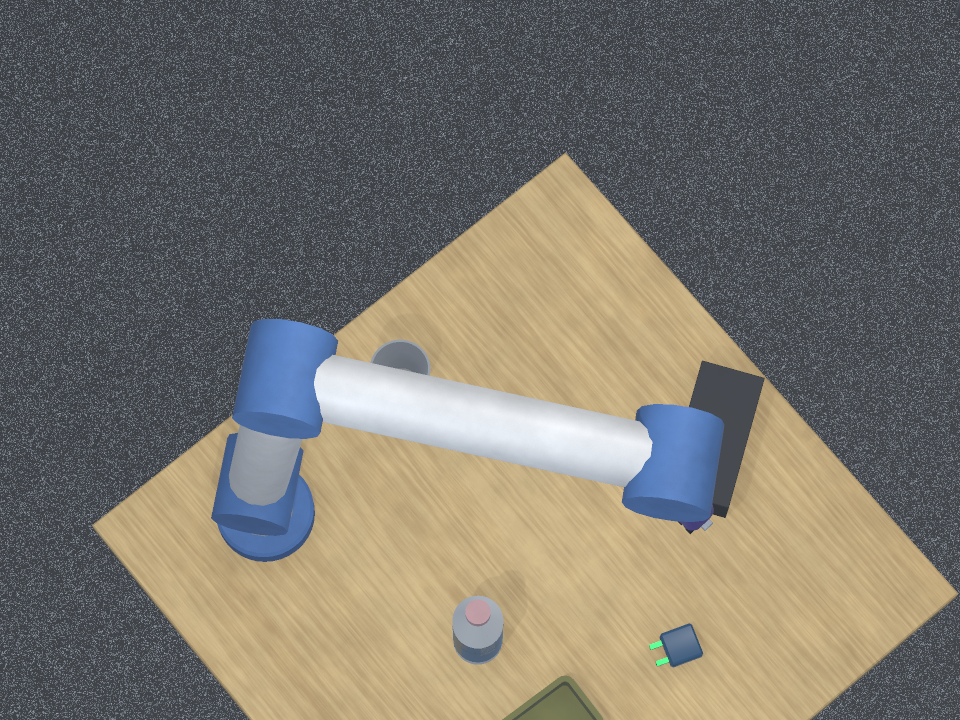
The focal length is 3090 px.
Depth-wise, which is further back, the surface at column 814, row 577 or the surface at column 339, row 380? The surface at column 814, row 577
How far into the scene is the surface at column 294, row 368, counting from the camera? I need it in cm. 320 cm
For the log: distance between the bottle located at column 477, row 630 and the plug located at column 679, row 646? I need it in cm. 28 cm
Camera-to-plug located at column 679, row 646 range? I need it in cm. 381 cm
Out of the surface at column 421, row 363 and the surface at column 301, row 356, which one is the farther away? The surface at column 421, row 363
